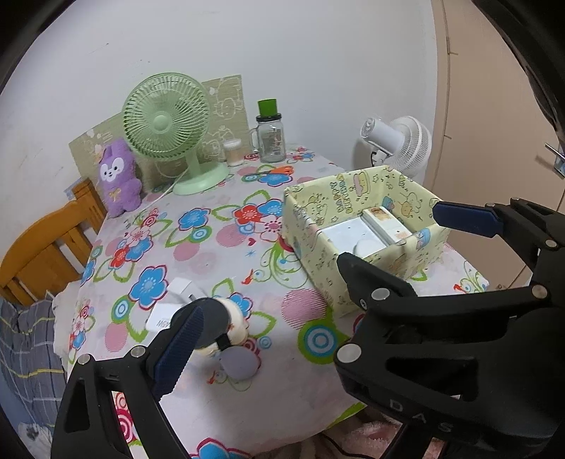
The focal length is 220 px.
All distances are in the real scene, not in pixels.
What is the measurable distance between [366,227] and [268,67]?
1.958 feet

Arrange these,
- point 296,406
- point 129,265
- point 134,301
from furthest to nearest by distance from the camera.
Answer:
point 129,265
point 134,301
point 296,406

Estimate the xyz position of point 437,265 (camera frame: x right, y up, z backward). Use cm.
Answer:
(24.1, -3.0, -28.1)

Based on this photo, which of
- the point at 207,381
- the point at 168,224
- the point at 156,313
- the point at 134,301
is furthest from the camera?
the point at 168,224

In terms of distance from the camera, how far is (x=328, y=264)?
0.687 ft

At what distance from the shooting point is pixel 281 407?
17.8 cm

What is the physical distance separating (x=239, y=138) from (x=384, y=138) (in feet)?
1.684

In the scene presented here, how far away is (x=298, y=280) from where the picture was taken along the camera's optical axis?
11.67 inches

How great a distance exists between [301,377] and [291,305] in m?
0.095

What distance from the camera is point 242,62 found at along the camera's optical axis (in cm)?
47.7

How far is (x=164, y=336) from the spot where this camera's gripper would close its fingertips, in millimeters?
74

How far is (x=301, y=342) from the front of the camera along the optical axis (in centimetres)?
23.1

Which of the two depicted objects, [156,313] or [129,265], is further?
[129,265]

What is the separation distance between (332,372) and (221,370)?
0.407 feet

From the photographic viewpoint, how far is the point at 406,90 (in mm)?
716

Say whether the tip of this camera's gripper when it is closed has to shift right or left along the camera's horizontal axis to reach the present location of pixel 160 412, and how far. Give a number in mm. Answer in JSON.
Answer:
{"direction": "left", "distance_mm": 38}

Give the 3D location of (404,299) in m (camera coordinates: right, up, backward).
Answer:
(0.042, -0.019, -0.066)

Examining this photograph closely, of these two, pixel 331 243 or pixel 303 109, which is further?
pixel 303 109

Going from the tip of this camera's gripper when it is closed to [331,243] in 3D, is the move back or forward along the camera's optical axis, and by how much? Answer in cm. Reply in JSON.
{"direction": "forward", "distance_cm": 6.9}

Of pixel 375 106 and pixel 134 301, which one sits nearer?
pixel 134 301

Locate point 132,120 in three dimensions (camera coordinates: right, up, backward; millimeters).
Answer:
(-328, 272, -323)

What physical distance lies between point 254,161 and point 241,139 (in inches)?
4.31

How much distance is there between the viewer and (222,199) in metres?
0.477

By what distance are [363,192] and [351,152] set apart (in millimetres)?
639

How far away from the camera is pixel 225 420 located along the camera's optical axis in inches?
6.59

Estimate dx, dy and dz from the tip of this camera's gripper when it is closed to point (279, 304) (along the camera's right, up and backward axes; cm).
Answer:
(-0.7, -3.9, -14.1)

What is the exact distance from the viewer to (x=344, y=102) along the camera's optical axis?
0.690 meters
